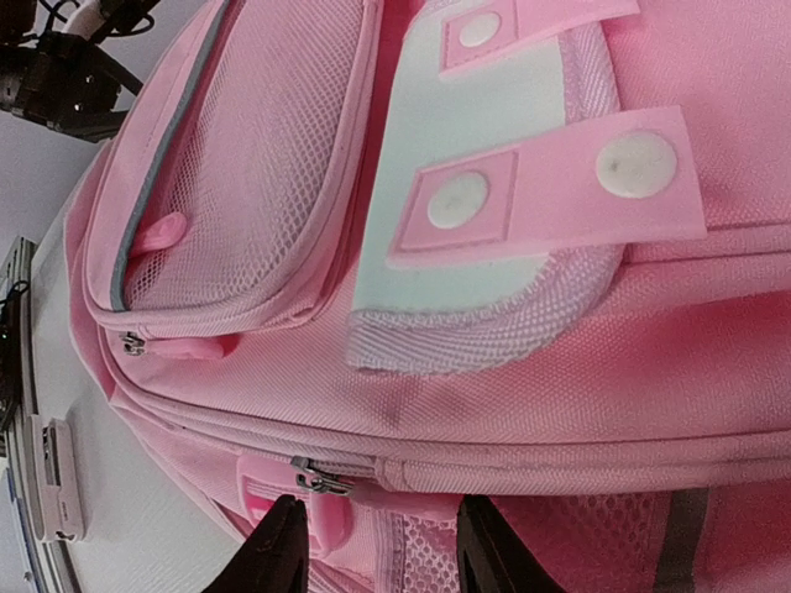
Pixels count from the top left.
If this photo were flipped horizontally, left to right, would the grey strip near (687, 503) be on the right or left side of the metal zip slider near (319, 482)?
left
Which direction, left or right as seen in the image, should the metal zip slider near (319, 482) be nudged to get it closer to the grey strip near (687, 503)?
right
